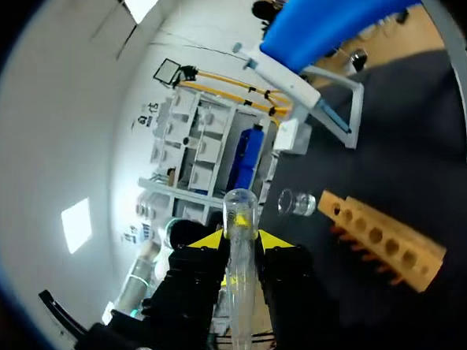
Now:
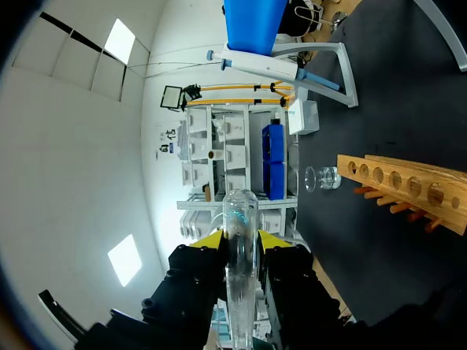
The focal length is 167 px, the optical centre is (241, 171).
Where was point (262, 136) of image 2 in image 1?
[240, 138]
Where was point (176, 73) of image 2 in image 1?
[180, 49]
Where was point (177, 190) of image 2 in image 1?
[142, 166]
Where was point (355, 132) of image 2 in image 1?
[343, 171]
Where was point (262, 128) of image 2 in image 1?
[243, 130]
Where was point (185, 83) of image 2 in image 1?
[185, 62]
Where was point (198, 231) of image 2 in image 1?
[153, 213]
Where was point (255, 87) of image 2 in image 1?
[250, 89]
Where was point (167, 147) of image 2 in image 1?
[145, 119]
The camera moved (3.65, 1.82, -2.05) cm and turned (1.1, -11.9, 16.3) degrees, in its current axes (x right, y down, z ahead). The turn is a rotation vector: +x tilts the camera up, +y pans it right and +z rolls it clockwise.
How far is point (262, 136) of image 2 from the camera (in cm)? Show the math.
Match in image 1: (240, 138)
Lens distortion: small
Corrected for the turn = (240, 138) rotated by (-1.1, 11.9, -16.3) degrees = (266, 138)
Disparity in x = 266 - 262 = 4 px, too small to triangulate
Depth by eye ≈ 231.4 cm
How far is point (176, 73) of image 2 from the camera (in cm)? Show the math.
Match in image 1: (180, 49)
Lens distortion: too large to triangulate
Depth by eye ≈ 218.6 cm
